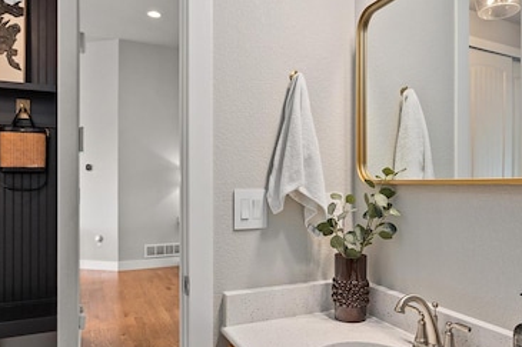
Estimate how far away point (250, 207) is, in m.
1.367
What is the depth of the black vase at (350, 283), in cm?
134.6
